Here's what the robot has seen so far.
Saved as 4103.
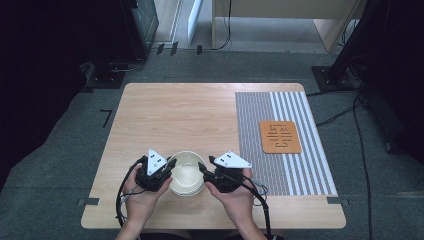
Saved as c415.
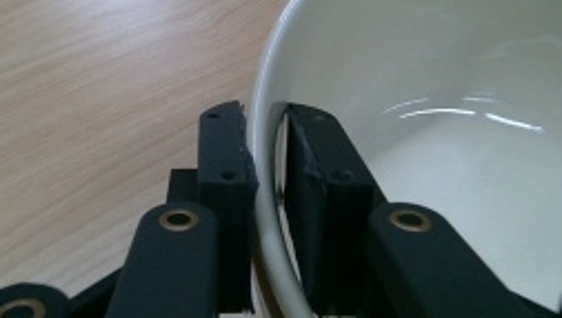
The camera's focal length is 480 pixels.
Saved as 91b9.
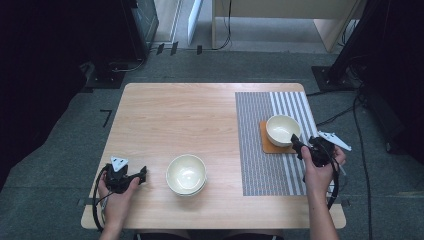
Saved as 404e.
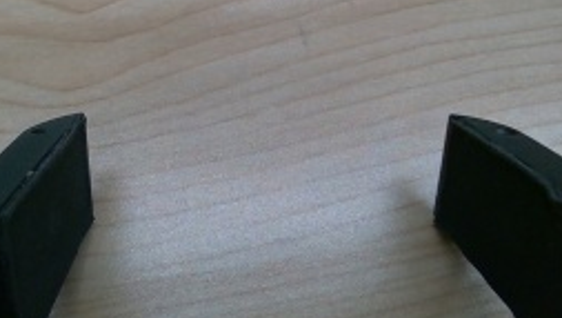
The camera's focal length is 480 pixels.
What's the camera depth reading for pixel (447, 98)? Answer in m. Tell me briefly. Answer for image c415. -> The camera's distance to pixel (447, 98) comes out to 0.14 m.
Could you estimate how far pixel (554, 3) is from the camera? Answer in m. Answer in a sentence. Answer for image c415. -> The estimated depth of pixel (554, 3) from the camera is 0.11 m.
